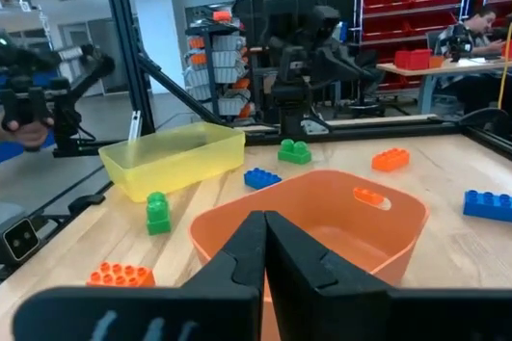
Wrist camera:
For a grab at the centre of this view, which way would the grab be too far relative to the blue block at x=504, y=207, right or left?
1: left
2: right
1

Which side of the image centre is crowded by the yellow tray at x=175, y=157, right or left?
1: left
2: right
1

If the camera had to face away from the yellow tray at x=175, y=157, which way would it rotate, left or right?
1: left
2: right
2

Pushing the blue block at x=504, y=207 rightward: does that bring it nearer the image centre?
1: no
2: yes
1

